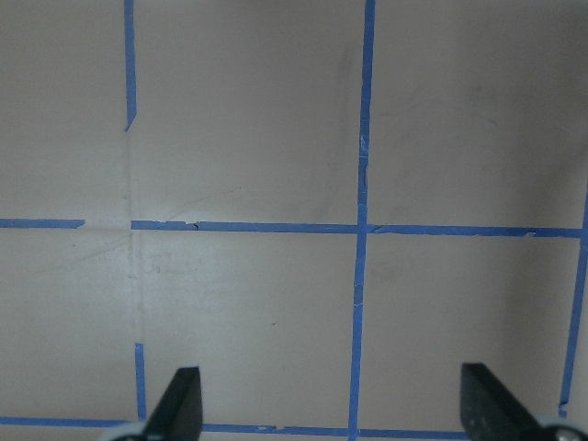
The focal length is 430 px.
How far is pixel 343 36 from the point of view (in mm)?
427

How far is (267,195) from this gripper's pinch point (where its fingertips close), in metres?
0.309

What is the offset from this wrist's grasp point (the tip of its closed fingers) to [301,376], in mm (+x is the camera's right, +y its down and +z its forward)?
(-5, 119, 326)

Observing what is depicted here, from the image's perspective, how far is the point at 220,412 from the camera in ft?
1.627

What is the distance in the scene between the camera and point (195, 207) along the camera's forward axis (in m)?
0.459

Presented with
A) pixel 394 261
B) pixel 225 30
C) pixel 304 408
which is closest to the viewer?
pixel 225 30

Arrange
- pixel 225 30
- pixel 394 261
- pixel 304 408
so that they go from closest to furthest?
pixel 225 30 → pixel 394 261 → pixel 304 408

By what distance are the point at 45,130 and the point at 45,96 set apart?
35mm

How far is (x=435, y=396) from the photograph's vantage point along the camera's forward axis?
485mm

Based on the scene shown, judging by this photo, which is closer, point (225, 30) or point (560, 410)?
point (225, 30)

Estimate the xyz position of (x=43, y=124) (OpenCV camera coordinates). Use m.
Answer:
(-0.266, -0.101, 0.449)

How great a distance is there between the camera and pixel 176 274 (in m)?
0.471

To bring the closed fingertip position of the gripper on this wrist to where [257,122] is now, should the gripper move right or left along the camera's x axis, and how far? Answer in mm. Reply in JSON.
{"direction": "left", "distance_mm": 51}

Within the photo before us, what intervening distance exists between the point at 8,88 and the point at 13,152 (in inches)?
2.63

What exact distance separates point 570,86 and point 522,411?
425mm

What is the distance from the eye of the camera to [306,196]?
45.3 cm

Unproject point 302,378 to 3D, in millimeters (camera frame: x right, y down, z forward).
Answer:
(8, 179, 486)

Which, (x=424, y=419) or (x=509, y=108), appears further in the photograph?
(x=424, y=419)

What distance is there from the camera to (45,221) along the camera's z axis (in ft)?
1.529

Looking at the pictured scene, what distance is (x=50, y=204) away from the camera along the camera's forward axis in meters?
0.463

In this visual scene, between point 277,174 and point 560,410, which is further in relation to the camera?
point 560,410

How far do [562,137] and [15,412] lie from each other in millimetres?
687

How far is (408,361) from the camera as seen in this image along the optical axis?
47.9 cm

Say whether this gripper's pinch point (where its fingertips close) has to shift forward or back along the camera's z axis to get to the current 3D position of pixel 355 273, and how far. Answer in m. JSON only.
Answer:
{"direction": "forward", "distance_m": 0.305}

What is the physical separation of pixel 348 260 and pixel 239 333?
0.486 feet

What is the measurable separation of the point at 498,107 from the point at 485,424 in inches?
15.15

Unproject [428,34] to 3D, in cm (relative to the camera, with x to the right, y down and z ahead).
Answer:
(13.2, -18.5, 42.4)
